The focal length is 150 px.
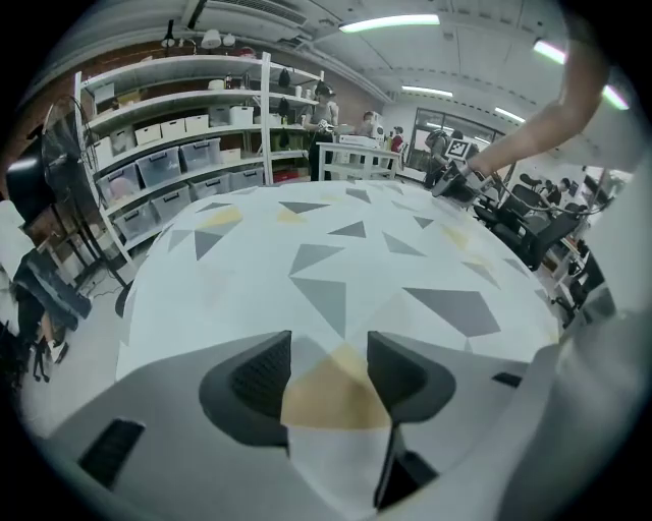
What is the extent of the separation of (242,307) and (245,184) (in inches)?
84.70

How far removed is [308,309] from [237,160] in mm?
2143

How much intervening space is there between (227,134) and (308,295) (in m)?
2.727

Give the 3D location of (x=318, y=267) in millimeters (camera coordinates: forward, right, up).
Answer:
(177, -12, -7)

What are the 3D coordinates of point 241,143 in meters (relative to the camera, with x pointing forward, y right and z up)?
(1.805, -1.314, 1.777)

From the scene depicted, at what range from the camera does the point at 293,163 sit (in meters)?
2.687

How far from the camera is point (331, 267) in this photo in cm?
17.8

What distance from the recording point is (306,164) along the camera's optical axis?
100.14 inches

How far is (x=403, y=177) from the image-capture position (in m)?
4.846

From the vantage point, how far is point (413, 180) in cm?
468.1

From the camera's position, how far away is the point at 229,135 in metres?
1.609

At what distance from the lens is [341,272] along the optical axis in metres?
0.173

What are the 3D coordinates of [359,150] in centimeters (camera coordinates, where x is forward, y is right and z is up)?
(107.4, 24.5, 90.1)

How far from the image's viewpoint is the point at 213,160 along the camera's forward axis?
1.315m

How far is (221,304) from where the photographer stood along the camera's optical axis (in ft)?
0.419
